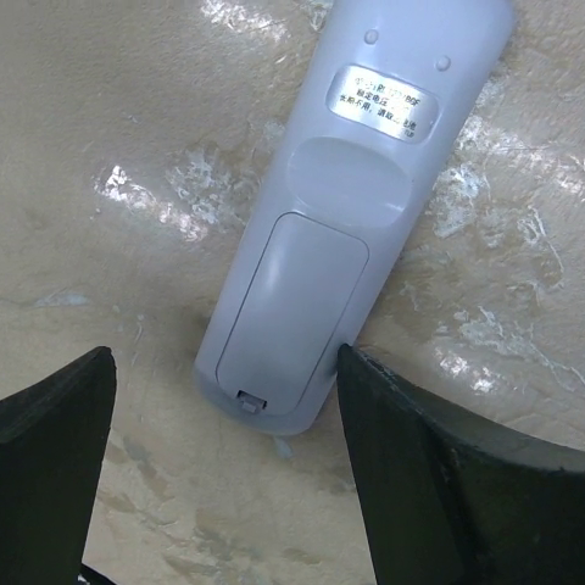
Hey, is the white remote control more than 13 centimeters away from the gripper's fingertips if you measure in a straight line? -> no
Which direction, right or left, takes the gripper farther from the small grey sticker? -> left
